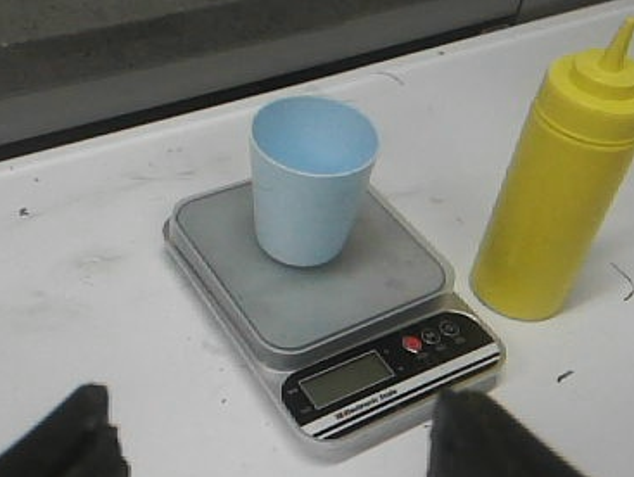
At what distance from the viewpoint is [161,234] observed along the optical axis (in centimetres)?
58.0

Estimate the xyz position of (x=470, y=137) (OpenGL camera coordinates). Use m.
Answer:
(0.128, 0.084, -0.713)

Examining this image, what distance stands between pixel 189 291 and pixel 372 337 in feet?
0.410

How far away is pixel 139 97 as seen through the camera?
0.659 metres

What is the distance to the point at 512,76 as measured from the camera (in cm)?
79.2

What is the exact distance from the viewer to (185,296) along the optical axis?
0.540 meters

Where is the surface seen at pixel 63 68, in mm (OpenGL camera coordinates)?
(-178, 119, -593)

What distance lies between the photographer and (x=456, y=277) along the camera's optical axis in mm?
584

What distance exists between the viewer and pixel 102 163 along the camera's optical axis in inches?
24.78

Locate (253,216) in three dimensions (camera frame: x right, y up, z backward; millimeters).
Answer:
(-41, 14, -546)

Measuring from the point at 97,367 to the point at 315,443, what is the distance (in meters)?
0.138

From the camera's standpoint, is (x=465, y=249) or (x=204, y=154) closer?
(x=465, y=249)

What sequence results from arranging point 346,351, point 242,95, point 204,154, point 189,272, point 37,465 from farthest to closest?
point 242,95 > point 204,154 > point 189,272 > point 346,351 > point 37,465

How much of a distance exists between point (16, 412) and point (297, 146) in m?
0.223

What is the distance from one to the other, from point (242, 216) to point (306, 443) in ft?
0.506

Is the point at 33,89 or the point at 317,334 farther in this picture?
the point at 33,89

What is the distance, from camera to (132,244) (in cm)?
56.9

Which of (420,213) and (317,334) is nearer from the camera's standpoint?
(317,334)

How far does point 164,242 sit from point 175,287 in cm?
4.3

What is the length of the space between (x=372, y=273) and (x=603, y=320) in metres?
0.166

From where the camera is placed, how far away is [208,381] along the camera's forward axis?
49.3 centimetres

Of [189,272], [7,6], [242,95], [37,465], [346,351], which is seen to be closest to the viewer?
[37,465]

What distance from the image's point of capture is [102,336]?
50.8cm
